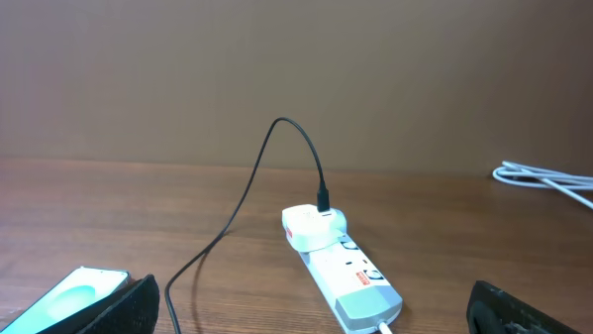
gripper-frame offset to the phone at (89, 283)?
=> 9.5 inches left, 6.8 inches down and 7.4 inches forward.
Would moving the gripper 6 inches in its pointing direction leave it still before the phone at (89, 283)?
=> Yep.
